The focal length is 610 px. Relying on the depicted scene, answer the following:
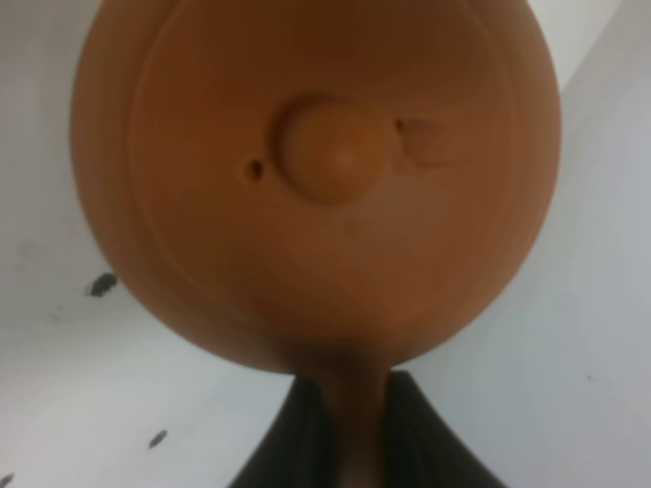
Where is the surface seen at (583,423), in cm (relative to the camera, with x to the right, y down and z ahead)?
(16.7, 11.3, 39.8)

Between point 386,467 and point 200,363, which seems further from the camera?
point 200,363

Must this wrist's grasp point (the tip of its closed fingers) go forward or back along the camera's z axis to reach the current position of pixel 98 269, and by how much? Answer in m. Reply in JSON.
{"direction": "forward", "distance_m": 0.069}

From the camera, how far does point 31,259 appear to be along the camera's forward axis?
0.551 ft

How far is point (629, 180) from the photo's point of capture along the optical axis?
38.3 cm

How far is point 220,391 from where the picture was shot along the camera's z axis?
30.0cm

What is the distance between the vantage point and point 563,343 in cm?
40.3

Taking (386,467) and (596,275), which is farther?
(596,275)

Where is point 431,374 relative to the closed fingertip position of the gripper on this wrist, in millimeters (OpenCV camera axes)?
(74, 61, 325)

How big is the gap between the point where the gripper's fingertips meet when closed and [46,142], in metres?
0.10

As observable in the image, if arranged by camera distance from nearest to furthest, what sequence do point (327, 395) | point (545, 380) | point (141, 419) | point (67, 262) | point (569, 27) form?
point (327, 395) → point (67, 262) → point (141, 419) → point (569, 27) → point (545, 380)

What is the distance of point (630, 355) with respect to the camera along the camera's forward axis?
0.39 m

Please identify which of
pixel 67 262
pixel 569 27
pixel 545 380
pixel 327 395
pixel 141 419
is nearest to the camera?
pixel 327 395

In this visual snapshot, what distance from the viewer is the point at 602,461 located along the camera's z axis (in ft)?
1.28

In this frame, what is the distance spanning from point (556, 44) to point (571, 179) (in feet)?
0.31

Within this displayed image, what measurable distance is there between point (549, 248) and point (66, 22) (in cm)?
34.4

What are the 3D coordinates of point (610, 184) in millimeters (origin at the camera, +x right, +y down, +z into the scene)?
(180, -40, 388)

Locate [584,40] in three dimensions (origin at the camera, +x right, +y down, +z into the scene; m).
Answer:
(0.161, -0.128, 0.381)

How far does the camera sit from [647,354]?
1.258 feet

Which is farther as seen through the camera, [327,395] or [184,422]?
[184,422]

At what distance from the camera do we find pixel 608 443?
390 millimetres

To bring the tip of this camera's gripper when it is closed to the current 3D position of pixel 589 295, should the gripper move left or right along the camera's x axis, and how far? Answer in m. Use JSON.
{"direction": "right", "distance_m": 0.166}

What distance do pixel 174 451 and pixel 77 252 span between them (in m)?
0.16

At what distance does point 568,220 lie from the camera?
0.40 m

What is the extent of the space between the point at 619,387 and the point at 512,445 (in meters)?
0.08

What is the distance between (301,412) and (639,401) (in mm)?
357

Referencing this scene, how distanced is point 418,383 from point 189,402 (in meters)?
0.22
